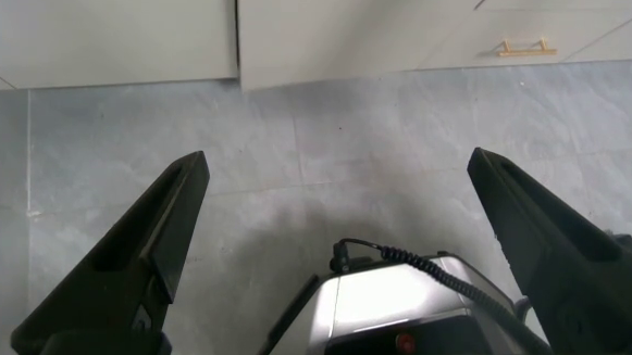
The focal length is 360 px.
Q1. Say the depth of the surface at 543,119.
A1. 40.2 in.

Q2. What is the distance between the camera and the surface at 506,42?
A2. 30.0 in.

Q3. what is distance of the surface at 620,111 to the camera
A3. 42.7 in.

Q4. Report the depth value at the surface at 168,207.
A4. 4.9 in.

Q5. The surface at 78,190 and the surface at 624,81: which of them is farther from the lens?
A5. The surface at 624,81.

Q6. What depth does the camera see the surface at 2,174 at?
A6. 26.0 in.

